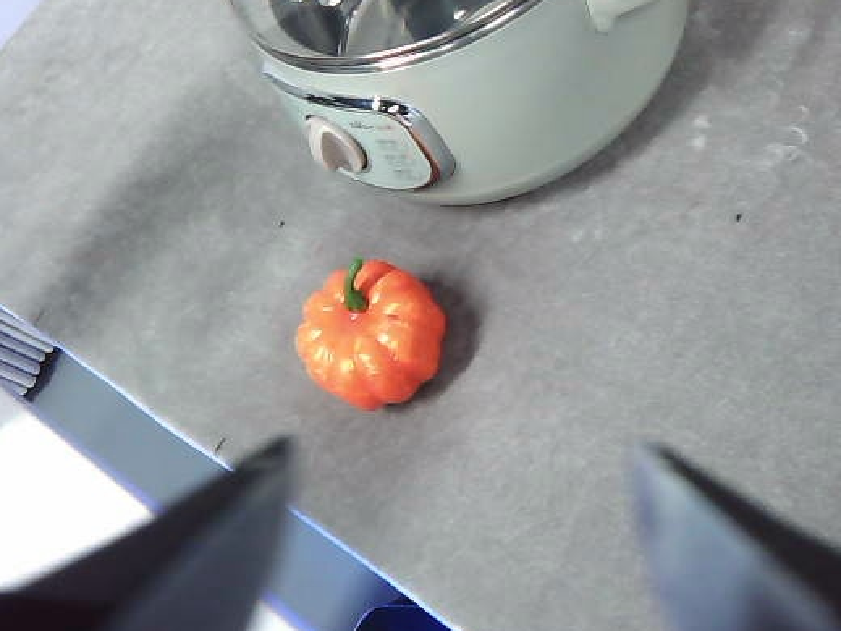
[request] The pumpkin — how wide is it in reality in centimeters? Roughly is fine. Leave out the unit.
[reply] 8
